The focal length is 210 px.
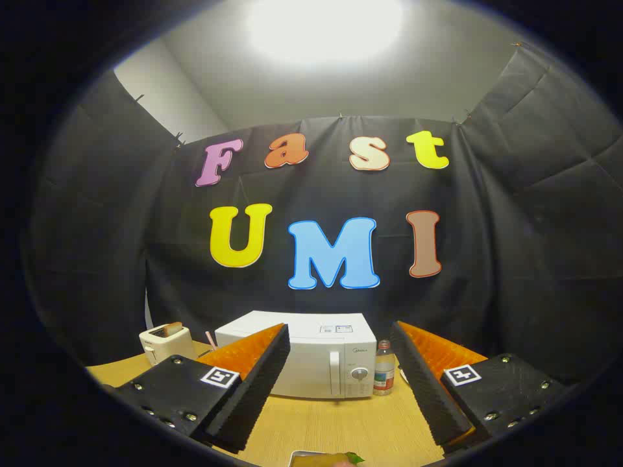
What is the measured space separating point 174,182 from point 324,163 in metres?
0.865

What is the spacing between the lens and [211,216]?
935 mm

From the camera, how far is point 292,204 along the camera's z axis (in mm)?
899

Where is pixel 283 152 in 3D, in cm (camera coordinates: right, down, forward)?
(-15.3, -46.3, 99.6)

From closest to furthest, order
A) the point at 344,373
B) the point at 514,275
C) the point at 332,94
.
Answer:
the point at 344,373, the point at 514,275, the point at 332,94

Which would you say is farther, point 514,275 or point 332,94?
point 332,94

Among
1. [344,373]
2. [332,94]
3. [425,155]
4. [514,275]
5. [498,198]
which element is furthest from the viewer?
[332,94]

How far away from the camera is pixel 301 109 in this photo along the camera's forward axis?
6.087 feet

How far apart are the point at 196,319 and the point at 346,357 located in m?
0.765

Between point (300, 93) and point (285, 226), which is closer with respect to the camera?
point (285, 226)

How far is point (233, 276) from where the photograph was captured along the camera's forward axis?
84.7 centimetres

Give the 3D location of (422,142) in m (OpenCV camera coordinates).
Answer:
(0.543, -0.549, 0.889)

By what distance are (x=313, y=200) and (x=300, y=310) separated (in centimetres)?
51.5

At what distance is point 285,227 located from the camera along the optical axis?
87.2cm

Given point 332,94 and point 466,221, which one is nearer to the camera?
point 466,221

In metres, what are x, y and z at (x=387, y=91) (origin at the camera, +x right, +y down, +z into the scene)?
(0.619, -1.527, 1.445)

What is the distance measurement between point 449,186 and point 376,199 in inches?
14.34

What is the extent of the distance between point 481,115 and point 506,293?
1037 mm

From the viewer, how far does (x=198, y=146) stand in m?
1.100

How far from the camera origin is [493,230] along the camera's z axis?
643 mm

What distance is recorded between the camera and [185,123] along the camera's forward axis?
140.3 cm

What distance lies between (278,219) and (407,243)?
0.535 m

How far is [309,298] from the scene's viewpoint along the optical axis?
78.4cm
